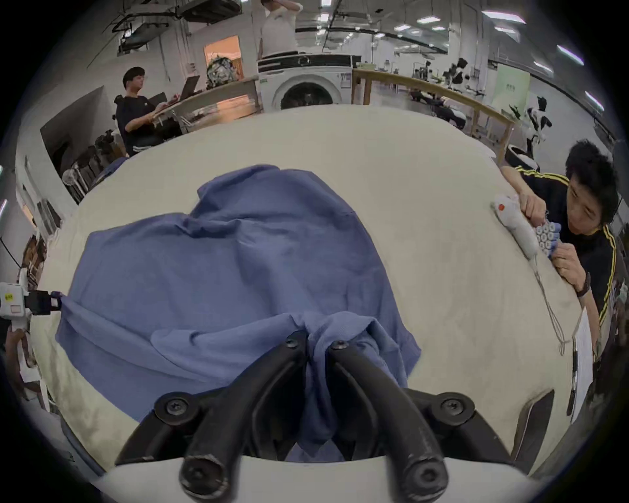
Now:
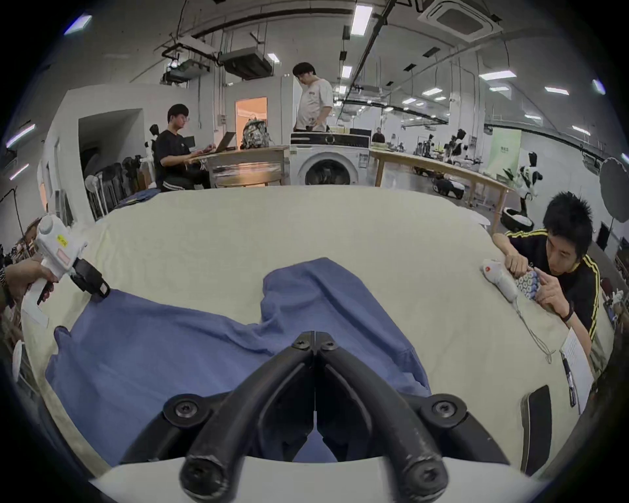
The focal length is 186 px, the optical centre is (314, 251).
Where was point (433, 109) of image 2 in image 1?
[430, 38]
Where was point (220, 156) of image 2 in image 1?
[186, 102]
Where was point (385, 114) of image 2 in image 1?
[376, 40]
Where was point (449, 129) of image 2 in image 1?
[448, 58]
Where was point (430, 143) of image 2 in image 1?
[428, 69]
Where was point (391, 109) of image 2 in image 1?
[383, 35]
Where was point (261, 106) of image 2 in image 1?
[233, 46]
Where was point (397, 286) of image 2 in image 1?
[369, 224]
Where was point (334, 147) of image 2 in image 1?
[310, 68]
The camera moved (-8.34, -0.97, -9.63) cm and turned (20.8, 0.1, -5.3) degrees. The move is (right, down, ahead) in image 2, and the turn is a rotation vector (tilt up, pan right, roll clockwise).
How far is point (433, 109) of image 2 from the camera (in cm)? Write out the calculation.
Same point in image 1: (430, 38)
Lens distortion: too large to triangulate
Depth by eye ≈ 511.2 cm
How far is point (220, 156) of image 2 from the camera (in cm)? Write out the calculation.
Same point in image 1: (186, 102)
Lens distortion: too large to triangulate
Depth by eye ≈ 132.5 cm
